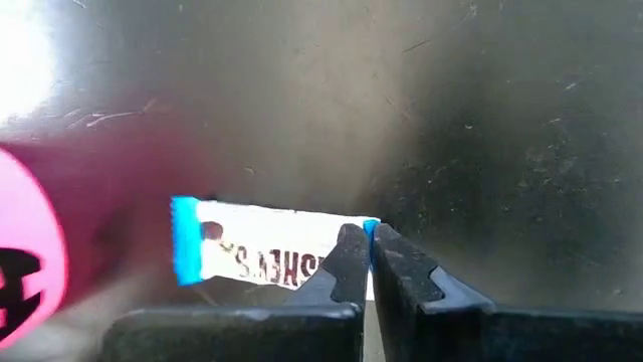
Input: Find the distance between the blue-and-white candy near <263, 255> and the camera.
Output: ~12.7 cm
Input: What's the camera's distance to the spot at <50, 173>?
Output: ~16.3 cm
Input: What is the distance between the camera and the spot at <421, 297>?
Output: ~6.0 cm
